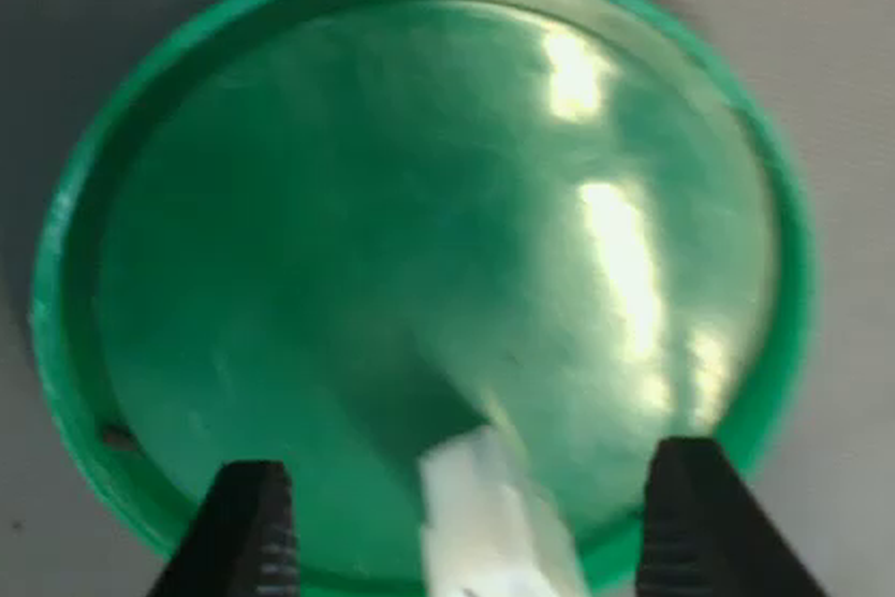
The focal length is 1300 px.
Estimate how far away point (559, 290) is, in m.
0.156
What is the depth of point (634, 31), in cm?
14.4
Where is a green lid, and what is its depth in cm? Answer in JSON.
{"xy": [359, 217], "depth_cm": 15.0}
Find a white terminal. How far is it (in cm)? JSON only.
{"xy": [507, 580], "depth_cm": 14.1}
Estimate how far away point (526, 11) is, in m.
0.143
